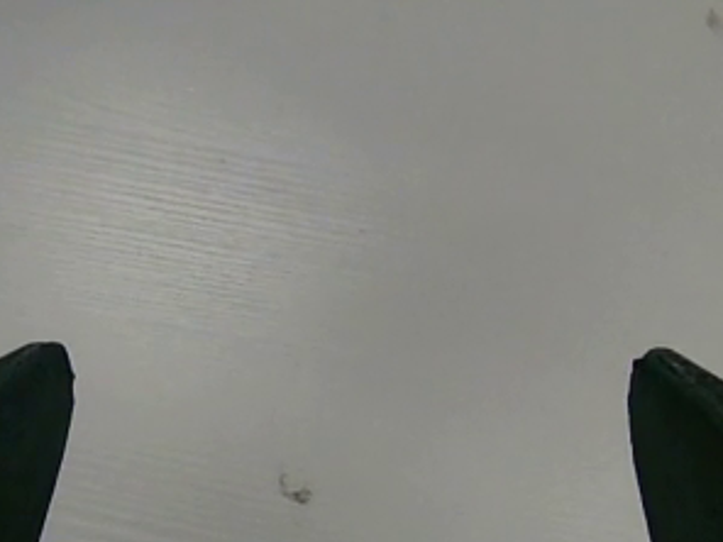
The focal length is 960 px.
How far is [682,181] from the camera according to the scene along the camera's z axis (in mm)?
512

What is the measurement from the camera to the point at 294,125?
1.587ft

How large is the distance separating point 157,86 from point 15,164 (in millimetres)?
78

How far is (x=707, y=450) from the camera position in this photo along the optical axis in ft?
0.366

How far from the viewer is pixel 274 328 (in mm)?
453

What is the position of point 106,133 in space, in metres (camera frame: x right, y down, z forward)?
(-0.124, -0.067, 0.467)

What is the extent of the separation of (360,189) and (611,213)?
134 mm

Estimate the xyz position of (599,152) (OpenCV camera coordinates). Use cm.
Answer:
(12.8, -6.4, 50.8)

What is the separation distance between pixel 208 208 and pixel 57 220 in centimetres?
7.1

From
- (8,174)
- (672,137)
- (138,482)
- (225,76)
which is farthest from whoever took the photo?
(672,137)

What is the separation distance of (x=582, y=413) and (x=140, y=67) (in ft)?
0.915

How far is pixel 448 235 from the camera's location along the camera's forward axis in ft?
1.577

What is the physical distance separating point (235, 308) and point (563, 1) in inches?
10.00

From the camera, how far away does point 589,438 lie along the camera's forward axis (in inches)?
18.23

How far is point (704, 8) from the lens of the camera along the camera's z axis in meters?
0.546

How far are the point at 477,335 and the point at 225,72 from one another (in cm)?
18.4

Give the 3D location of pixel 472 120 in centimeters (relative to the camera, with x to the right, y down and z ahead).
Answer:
(5.9, -7.9, 50.1)

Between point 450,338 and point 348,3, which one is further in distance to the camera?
point 348,3

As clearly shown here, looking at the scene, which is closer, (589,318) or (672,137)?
(589,318)

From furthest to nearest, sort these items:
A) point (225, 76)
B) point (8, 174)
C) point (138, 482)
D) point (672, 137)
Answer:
1. point (672, 137)
2. point (225, 76)
3. point (8, 174)
4. point (138, 482)

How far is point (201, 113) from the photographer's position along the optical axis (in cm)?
47.8

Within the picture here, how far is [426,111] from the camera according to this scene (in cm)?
49.8
